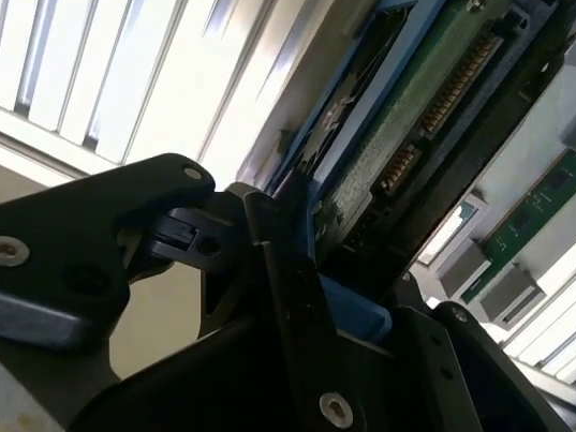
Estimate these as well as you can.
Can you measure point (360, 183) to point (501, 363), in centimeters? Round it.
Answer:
6 cm
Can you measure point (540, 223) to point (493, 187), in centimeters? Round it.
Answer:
4 cm
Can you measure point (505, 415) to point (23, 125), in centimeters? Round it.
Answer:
28 cm
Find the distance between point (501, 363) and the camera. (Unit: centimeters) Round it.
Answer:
10 cm
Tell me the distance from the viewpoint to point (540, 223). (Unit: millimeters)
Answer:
245 mm
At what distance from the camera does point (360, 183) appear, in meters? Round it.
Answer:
0.12 m
